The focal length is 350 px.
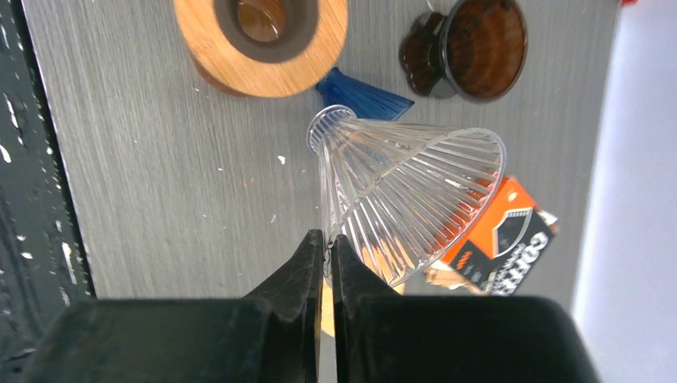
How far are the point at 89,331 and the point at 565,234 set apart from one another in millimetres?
676

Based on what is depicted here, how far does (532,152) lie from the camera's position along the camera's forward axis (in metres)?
0.499

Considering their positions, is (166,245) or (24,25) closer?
(24,25)

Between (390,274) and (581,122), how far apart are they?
51.6 centimetres

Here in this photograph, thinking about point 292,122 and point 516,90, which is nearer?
point 292,122

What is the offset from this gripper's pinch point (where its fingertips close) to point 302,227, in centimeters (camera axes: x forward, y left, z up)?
(24.2, 3.2, -1.8)

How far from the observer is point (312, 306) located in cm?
6.9

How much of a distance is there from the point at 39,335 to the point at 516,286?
546mm

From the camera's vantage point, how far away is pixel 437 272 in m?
0.457

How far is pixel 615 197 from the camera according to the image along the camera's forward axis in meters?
0.558

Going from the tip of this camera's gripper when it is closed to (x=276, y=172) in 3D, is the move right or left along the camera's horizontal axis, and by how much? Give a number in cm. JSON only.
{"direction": "left", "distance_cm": 5.8}

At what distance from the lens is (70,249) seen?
312 mm

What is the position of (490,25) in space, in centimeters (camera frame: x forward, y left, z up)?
(35.7, -16.3, 17.8)

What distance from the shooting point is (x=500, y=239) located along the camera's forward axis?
434 mm

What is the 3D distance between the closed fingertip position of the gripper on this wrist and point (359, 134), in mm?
52

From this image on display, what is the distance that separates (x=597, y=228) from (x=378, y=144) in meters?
0.613

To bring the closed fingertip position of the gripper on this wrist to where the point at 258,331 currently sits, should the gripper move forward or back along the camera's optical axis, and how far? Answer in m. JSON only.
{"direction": "back", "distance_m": 0.116}

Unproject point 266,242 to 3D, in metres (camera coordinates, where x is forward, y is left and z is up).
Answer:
(0.380, 0.075, -0.051)

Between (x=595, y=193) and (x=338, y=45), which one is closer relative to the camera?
(x=338, y=45)

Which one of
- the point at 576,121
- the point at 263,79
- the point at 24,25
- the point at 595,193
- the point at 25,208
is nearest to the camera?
the point at 263,79

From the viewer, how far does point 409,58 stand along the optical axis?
0.378 m

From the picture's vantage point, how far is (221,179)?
1.140 ft

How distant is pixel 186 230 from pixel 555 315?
1.168 feet

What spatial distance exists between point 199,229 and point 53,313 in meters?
0.150

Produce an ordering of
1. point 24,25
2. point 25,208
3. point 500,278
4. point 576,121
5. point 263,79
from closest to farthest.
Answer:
point 263,79
point 24,25
point 25,208
point 500,278
point 576,121

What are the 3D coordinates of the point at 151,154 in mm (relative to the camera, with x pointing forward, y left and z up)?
(319, 170, 39)

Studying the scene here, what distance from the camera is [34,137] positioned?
284 millimetres
